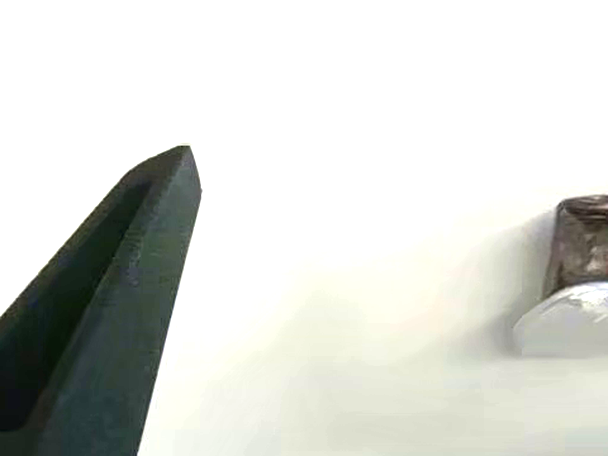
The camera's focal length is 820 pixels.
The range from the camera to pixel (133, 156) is 18.5 cm.
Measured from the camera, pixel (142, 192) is 11.2 cm away.
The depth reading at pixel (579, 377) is 16.4 cm.
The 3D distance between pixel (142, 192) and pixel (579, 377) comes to 10.0 cm.
